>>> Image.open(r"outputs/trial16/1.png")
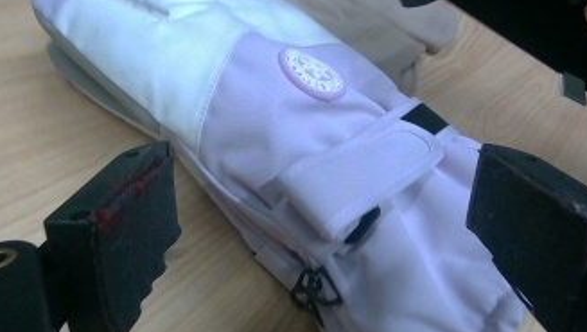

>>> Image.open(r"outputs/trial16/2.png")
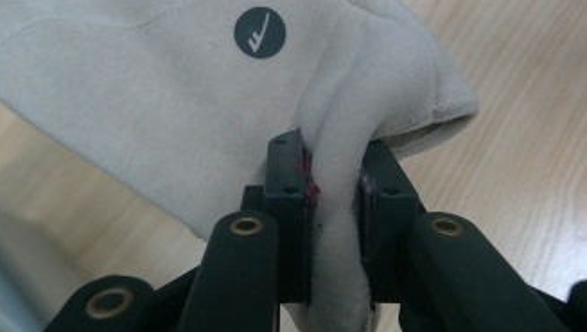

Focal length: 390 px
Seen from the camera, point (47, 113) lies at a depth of 10cm.
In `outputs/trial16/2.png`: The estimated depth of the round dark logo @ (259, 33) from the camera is 11cm.
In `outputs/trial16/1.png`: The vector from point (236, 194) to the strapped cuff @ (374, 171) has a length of 5cm.
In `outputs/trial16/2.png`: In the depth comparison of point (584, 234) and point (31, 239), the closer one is point (584, 234).
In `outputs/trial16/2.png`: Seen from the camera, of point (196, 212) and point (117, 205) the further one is point (117, 205).
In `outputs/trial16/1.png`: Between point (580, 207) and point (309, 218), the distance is 7cm.
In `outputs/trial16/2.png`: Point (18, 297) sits 14cm from the camera.
